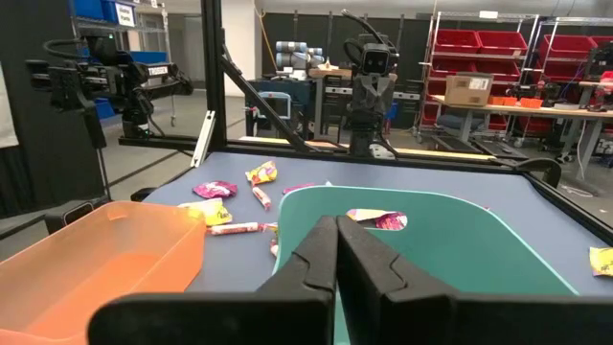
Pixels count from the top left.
**Q: how far are the fingertips from the orange bin seen at [128, 250]? Answer in a sentence.**
Right now, the orange bin seen at [128, 250] is 365 millimetres from the gripper tips.

